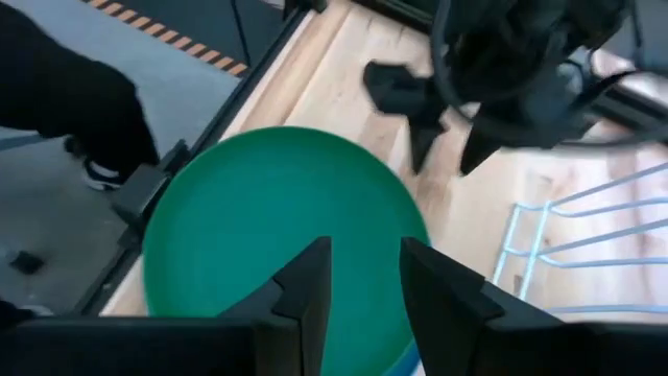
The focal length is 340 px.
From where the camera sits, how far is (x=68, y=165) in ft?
3.55

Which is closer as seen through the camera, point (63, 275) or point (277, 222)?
point (277, 222)

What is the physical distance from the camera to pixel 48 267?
0.96m

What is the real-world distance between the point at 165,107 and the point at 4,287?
0.70 meters

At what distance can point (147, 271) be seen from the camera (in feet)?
0.90

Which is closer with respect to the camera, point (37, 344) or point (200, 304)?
point (37, 344)

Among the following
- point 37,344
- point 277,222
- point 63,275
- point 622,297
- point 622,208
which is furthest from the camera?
point 63,275

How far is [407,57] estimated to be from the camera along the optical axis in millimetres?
496

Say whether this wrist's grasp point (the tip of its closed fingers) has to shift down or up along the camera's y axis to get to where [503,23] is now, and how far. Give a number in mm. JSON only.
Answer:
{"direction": "up", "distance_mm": 126}

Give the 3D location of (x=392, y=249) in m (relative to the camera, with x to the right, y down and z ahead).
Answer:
(0.057, 0.059, 0.336)

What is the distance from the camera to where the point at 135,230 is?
30.1 cm

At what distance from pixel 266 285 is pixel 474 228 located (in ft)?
1.22

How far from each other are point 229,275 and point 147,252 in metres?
0.07

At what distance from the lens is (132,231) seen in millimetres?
306

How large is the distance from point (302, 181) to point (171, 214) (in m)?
0.13

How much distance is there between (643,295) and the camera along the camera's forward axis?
0.41 meters

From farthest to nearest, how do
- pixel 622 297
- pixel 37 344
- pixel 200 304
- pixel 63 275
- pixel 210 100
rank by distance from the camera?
pixel 210 100
pixel 63 275
pixel 622 297
pixel 200 304
pixel 37 344

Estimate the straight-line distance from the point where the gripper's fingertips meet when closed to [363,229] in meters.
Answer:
0.24

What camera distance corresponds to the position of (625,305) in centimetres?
39.2

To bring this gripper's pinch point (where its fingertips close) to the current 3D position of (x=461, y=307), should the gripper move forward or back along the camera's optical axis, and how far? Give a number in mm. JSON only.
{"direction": "back", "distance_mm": 46}

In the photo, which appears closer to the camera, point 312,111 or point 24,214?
point 312,111

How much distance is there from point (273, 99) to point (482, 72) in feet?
0.82

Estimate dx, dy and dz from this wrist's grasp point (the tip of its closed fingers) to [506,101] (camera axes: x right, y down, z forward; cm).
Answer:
(10.3, -7.7, 11.4)

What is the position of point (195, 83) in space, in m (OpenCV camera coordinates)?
(-0.533, -0.405, 1.279)

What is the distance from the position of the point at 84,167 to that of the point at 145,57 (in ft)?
1.61

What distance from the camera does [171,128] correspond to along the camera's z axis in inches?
46.48

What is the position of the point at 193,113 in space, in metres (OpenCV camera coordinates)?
(-0.517, -0.277, 1.223)
